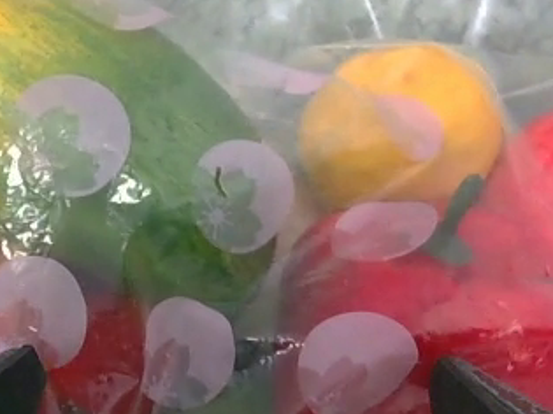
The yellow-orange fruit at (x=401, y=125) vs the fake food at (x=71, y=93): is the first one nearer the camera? Nope.
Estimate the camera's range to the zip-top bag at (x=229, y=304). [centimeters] 14.9 cm.
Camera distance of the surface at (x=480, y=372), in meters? 0.132 m.
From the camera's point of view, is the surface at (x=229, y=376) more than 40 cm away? Nope.
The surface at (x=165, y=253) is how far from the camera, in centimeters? 14.5 cm.
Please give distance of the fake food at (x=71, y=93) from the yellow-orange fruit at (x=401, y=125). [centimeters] 8.6 cm.
